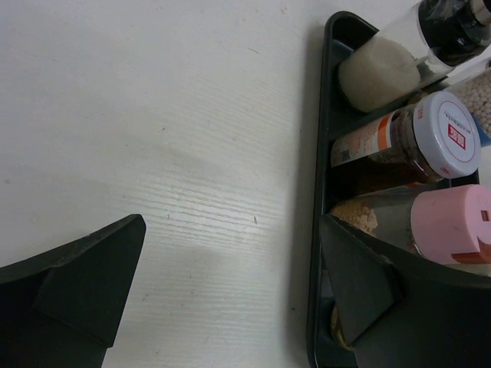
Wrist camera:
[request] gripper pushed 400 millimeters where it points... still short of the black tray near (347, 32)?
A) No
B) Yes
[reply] A
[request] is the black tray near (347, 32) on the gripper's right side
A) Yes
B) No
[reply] A
